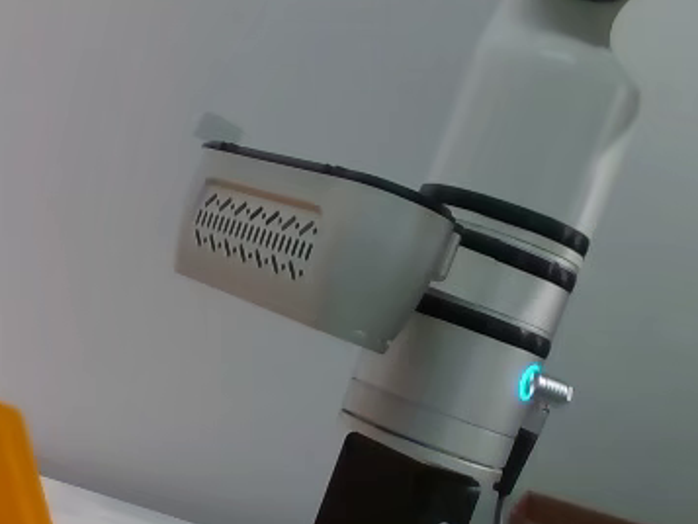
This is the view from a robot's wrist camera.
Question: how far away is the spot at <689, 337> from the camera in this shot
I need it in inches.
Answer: Around 103.8 inches

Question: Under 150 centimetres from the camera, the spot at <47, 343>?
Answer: Yep

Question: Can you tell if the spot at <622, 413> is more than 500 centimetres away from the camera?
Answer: Nope

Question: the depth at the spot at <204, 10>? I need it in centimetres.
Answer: Around 81.6 centimetres

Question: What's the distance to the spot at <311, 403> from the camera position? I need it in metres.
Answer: Around 0.835 metres

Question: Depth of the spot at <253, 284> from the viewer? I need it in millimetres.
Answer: Around 393 millimetres

